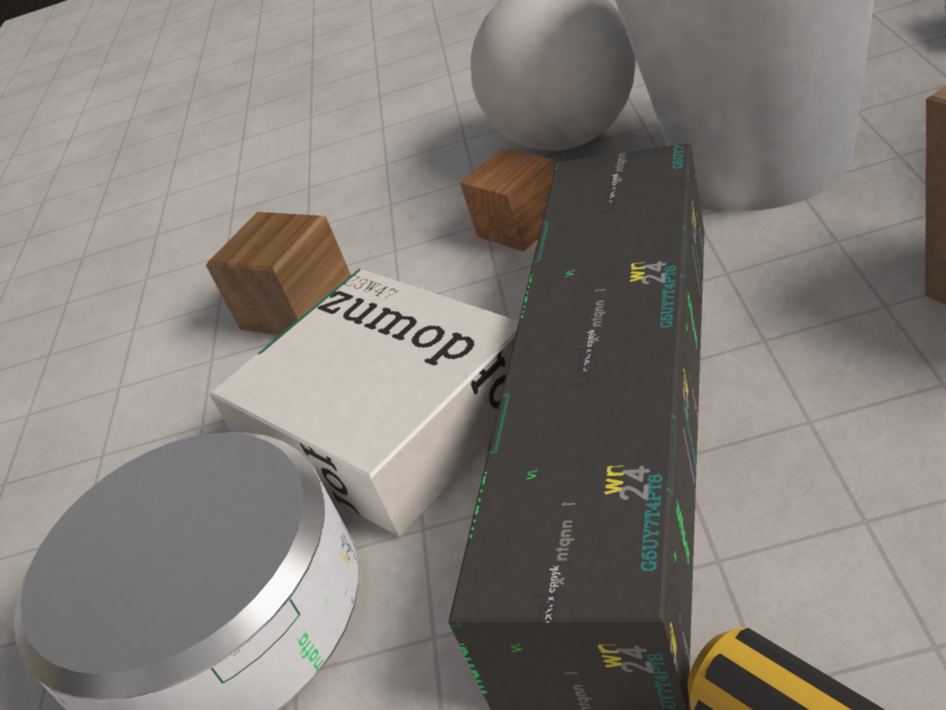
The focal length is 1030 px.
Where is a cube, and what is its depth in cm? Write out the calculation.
Pixel: (509, 197)
Endpoints: (491, 240), (513, 150)
Size in the image = √((513 - 491)² + (240 - 150)²) = 93 px
Physical size ≈ 3.5 cm
Distance = focal length × physical size / size in the image = 1030 × 3.5 / 93 = 38.8 cm
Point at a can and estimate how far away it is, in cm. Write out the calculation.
Pixel: (191, 582)
Endpoints: (27, 571), (358, 571)
Size in the image = 358 - 27 = 331 px
Physical size ≈ 8.6 cm
Distance = focal length × physical size / size in the image = 1030 × 8.6 / 331 = 26.8 cm
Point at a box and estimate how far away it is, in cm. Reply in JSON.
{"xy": [378, 393], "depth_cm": 30.1}
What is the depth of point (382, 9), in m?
0.618
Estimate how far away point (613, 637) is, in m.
0.212
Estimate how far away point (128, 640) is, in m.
0.242
